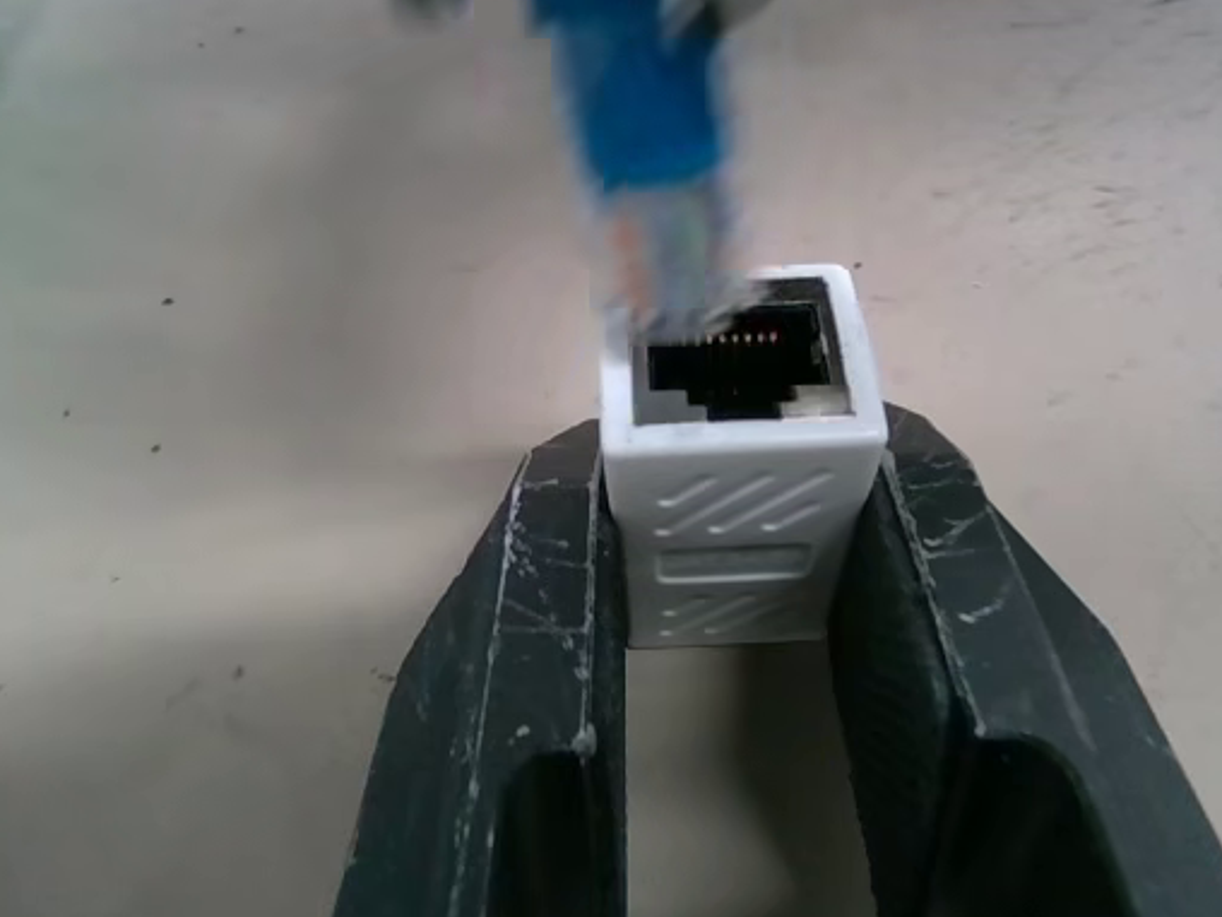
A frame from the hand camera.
In reality, the white coupler is 0.8 in wide.
Looking through the camera, the white coupler is about 2.8 in away.
